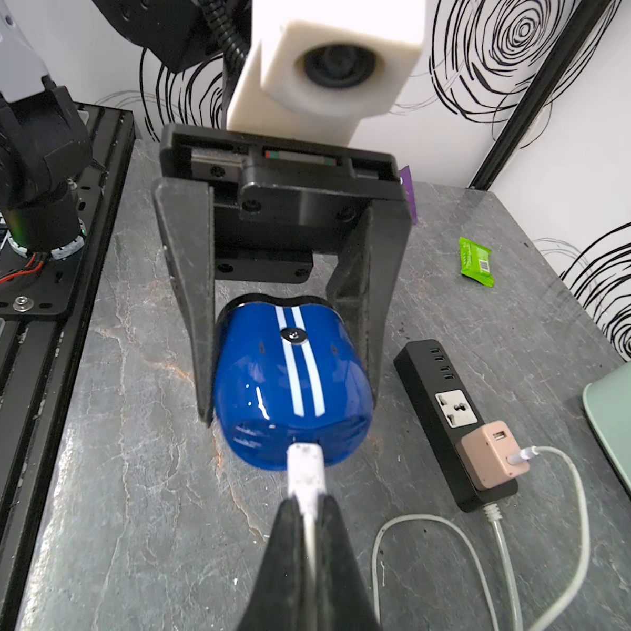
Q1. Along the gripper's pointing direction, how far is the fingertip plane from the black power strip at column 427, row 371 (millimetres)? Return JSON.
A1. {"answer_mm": 249}

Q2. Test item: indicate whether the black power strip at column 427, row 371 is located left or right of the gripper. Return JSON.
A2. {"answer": "right"}

